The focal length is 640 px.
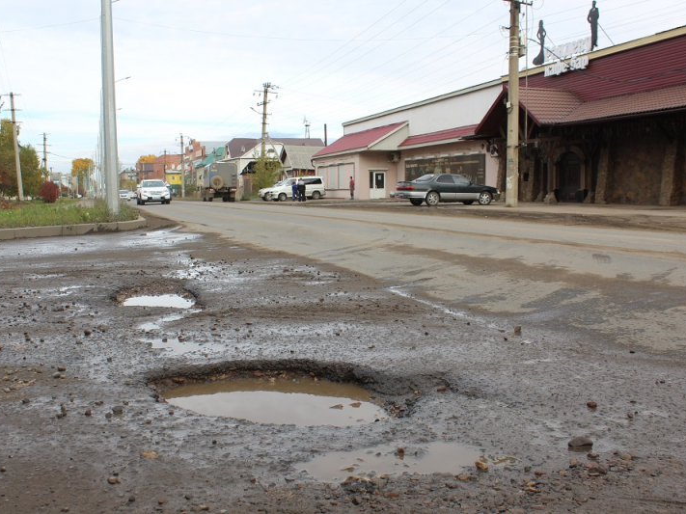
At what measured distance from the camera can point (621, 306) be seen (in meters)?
6.25

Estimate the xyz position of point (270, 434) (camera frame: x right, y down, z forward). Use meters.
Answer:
(-0.37, 0.90, 3.22)

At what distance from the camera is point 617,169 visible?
26900mm

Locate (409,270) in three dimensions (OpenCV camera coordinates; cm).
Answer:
(92, 19, 890)

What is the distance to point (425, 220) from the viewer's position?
19090 millimetres

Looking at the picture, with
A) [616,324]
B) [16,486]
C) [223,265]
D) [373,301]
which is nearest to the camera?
[16,486]

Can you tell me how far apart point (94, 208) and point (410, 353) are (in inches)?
685

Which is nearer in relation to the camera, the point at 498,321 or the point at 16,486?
the point at 16,486

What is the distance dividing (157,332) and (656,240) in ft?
32.7

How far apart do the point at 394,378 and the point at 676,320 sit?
293 centimetres

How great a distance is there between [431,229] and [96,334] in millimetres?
10760

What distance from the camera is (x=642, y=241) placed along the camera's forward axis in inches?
464

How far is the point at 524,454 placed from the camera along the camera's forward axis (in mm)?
2927

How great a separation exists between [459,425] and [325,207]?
1061 inches

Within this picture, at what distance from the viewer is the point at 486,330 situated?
543 cm

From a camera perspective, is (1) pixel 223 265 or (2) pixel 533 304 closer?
(2) pixel 533 304

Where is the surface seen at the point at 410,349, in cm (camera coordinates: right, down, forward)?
(50, 69, 480)

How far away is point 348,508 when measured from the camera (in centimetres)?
245

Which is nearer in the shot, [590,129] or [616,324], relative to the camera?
[616,324]

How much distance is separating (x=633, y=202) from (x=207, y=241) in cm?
1941

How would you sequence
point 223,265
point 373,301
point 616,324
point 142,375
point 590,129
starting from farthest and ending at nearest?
point 590,129, point 223,265, point 373,301, point 616,324, point 142,375

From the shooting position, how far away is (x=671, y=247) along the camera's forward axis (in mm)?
10716

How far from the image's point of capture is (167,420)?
11.1 feet
